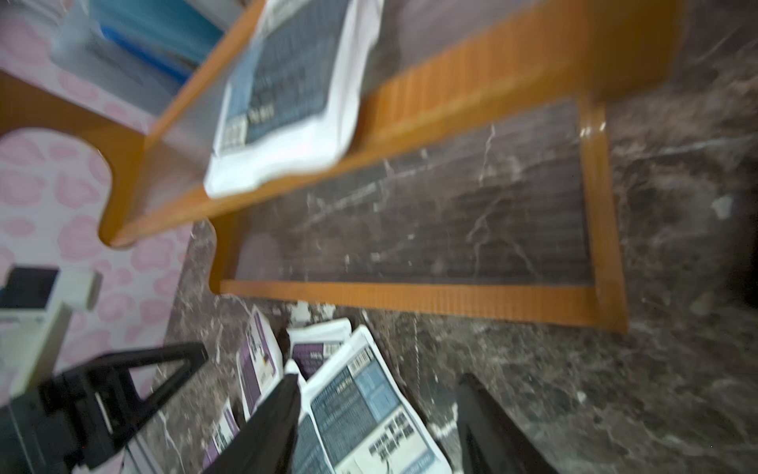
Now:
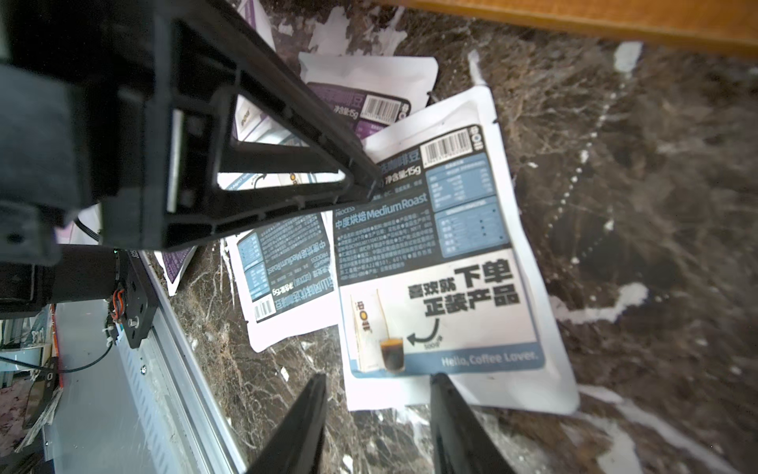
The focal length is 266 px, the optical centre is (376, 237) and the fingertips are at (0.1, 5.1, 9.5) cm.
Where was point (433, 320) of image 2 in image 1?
[385, 462]
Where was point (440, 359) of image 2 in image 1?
out of view
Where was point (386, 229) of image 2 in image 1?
[346, 419]
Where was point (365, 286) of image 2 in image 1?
[347, 460]
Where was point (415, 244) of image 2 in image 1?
[365, 423]
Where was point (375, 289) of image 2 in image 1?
[352, 459]
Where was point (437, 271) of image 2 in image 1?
[377, 432]
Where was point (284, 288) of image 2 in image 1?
out of view
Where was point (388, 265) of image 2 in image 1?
[354, 441]
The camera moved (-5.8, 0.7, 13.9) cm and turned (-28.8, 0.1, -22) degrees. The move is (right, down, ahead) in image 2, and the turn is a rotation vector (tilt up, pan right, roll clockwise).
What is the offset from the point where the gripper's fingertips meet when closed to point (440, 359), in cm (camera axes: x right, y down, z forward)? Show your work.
Same point in image 1: out of view, so can't triangulate
Depth by eye ≈ 11.8 cm
Right of the camera ≈ 2.9 cm
Down from the camera ≈ 5.0 cm
From the fingertips = (right, down, depth) − fingertips = (2.9, 5.0, 11.8) − (0.1, 5.1, 9.5) = (2.8, -0.1, 2.3) cm
Between the fingers? no
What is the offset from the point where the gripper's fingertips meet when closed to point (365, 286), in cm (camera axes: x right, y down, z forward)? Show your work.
Same point in image 1: (347, 460)
Lens distortion: small, but non-square pixels can throw off triangulation
Depth by eye ≈ 13.5 cm
Right of the camera ≈ -0.5 cm
Down from the camera ≈ 2.3 cm
From the fingertips = (right, down, depth) − fingertips = (-0.5, 2.3, 13.5) − (0.1, 5.1, 9.5) = (-0.6, -2.8, 4.0) cm
Between the fingers? no
